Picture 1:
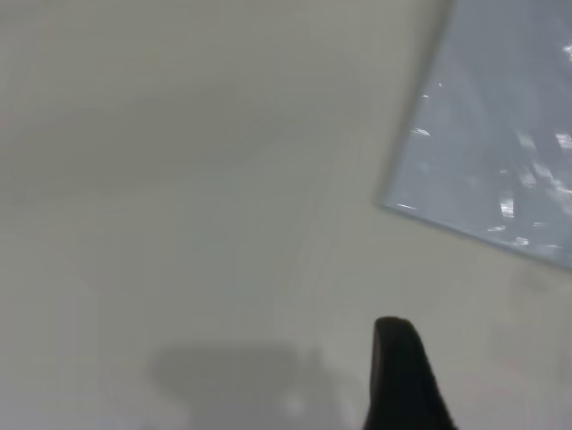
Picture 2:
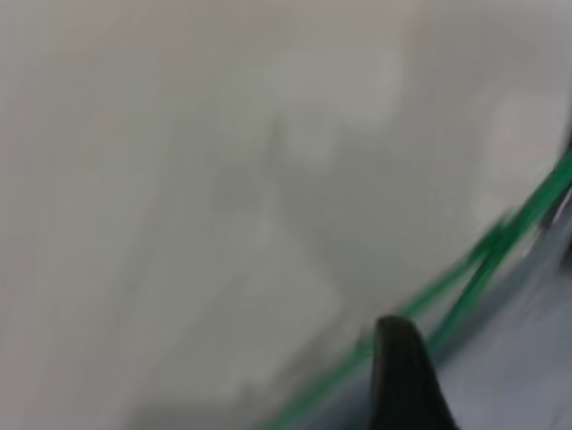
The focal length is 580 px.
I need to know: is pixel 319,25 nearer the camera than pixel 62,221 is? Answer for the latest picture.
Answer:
no
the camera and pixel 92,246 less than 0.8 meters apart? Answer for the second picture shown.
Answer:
yes
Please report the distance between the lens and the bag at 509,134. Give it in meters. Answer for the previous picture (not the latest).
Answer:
0.442 meters
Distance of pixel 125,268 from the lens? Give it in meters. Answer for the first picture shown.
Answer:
0.408 meters
